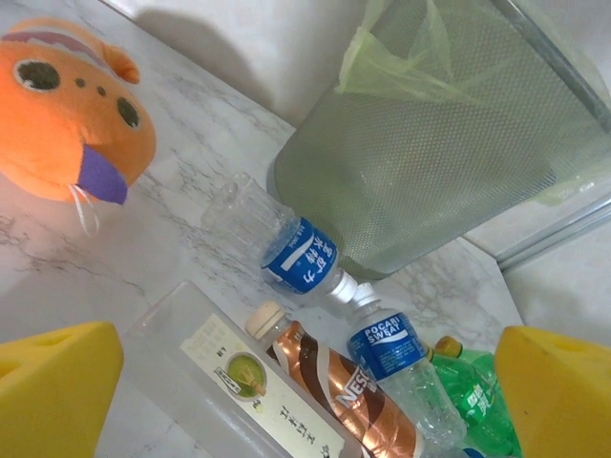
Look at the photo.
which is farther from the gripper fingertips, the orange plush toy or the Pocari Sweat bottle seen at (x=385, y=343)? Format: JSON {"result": "Pocari Sweat bottle"}
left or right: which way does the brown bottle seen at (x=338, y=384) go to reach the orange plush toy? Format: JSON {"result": "left"}
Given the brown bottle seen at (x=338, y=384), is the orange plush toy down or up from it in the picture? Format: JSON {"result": "up"}
